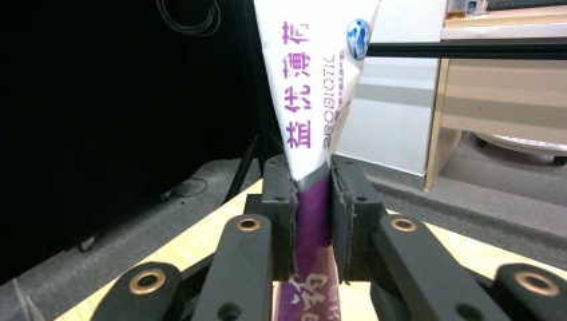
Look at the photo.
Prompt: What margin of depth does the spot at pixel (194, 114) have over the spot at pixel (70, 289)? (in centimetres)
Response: ~34.6cm.

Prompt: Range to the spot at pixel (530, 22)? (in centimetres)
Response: ~89.3cm.

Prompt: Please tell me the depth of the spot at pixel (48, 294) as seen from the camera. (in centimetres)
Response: ~112.8cm.

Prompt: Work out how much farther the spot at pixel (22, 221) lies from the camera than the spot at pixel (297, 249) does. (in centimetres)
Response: ~98.3cm.

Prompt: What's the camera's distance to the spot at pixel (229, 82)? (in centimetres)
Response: ~157.5cm.

